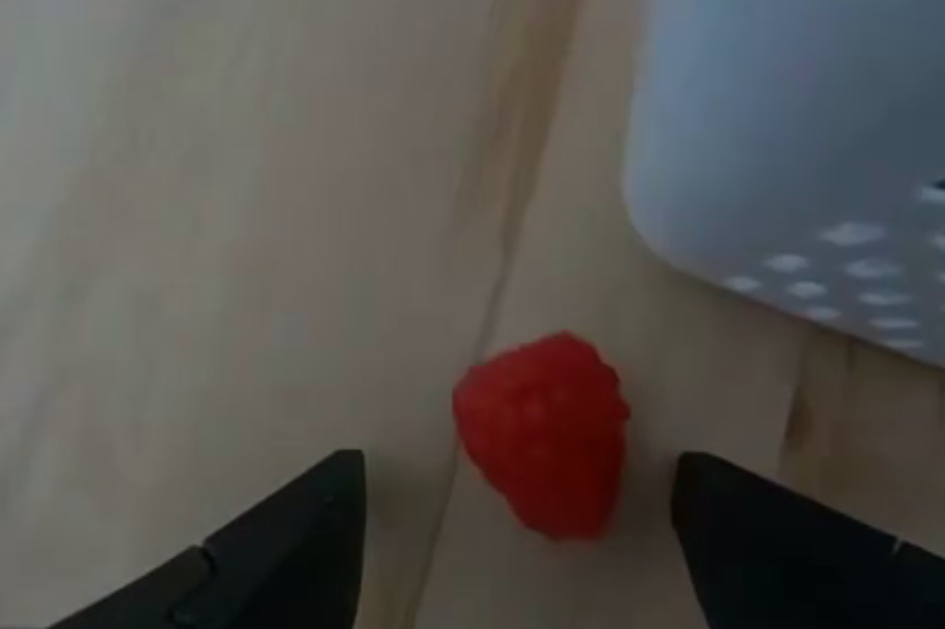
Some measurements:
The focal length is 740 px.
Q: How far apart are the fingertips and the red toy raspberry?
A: 11mm.
